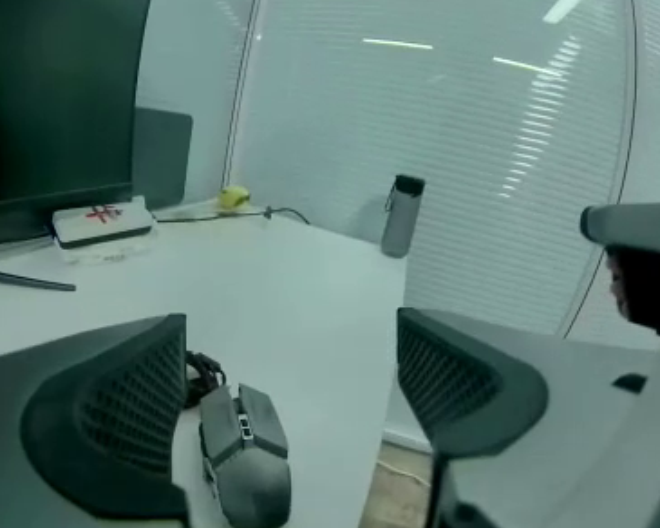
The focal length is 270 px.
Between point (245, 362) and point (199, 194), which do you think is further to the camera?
point (199, 194)

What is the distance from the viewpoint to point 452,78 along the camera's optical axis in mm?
575

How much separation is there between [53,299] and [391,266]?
622 mm

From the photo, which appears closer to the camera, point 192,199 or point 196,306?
point 196,306

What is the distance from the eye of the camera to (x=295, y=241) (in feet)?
2.155

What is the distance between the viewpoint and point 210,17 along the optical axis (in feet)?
1.591

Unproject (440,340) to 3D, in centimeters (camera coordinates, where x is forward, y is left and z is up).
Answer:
(7.3, -2.9, -2.1)

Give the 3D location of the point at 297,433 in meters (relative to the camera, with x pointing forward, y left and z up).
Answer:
(0.248, 0.026, -0.158)

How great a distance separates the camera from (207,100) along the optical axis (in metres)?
0.627

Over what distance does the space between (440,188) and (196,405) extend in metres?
0.705

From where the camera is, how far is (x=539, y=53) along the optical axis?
483 millimetres

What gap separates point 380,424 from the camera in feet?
0.900

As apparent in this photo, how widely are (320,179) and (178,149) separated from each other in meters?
0.414

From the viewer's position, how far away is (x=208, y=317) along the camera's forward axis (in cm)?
35.2

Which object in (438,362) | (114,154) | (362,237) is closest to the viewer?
(438,362)

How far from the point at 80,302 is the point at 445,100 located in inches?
33.70

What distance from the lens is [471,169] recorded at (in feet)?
2.152

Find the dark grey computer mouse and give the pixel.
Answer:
[237,458]
